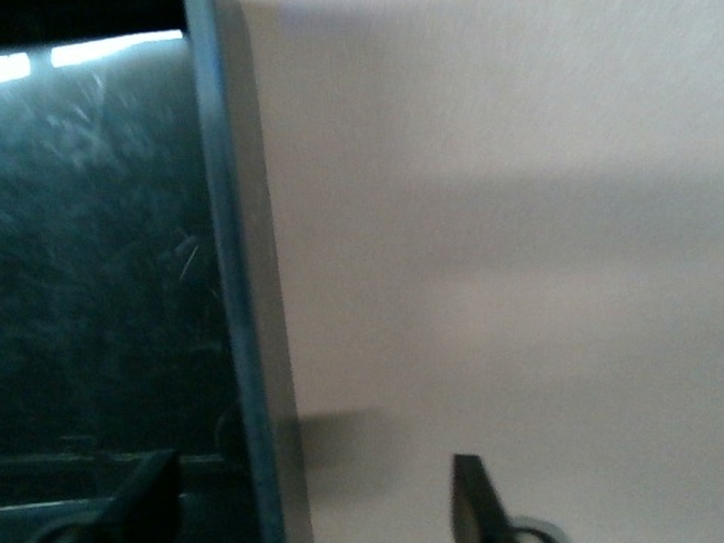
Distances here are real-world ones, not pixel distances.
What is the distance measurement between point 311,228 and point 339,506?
10.3 cm

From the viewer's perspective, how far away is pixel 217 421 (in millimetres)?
189

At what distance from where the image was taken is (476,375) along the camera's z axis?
19.7 cm

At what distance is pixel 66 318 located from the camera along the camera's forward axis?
0.180m

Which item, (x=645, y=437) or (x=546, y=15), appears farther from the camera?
(x=645, y=437)

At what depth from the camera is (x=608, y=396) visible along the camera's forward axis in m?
0.201

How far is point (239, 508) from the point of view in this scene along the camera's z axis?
0.640 feet

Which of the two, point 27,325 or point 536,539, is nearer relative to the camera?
point 536,539

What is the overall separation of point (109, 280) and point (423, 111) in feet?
0.364

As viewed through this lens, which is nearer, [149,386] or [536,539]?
[536,539]

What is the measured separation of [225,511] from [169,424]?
0.037 m

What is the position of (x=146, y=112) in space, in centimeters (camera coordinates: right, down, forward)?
(-6.3, -4.7, 16.5)

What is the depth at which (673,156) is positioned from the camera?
181mm

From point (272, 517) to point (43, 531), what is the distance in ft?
0.449

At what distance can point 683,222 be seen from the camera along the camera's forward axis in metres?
0.187

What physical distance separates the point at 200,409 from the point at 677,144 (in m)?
0.176

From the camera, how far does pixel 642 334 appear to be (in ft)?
0.642

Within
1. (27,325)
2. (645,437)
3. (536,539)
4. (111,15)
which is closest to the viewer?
(536,539)

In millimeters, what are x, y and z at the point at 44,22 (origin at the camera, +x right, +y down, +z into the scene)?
(-89, -70, 158)

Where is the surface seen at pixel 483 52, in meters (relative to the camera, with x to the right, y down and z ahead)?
(0.037, -0.066, 0.172)

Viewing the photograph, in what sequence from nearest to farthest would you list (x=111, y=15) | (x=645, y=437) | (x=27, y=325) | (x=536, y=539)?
(x=536, y=539) → (x=111, y=15) → (x=27, y=325) → (x=645, y=437)

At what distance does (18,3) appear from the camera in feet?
0.506

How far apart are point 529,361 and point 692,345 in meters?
0.058
